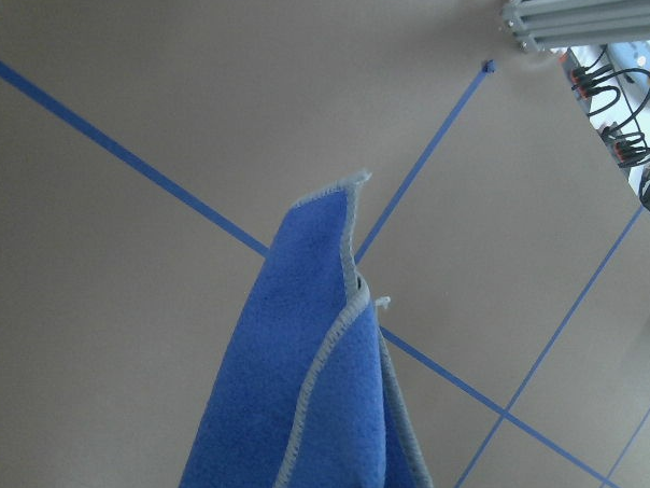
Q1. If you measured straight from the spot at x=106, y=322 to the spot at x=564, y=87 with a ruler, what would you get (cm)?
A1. 61.9 centimeters

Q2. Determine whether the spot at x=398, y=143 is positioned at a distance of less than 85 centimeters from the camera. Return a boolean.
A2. True

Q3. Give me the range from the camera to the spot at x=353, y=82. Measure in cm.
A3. 52.0 centimeters

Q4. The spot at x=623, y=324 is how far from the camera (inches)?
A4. 34.2 inches

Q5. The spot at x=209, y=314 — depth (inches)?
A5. 20.1 inches

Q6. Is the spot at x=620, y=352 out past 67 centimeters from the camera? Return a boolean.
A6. True

